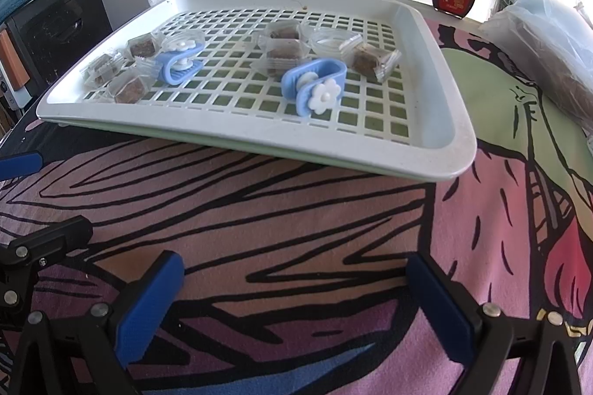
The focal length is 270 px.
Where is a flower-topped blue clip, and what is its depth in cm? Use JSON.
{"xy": [313, 84], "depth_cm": 13.7}
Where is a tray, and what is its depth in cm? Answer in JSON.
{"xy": [408, 125], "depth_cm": 14.9}
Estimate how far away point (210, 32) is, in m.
0.235
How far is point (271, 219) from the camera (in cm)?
12.6
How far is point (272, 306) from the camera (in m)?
0.102
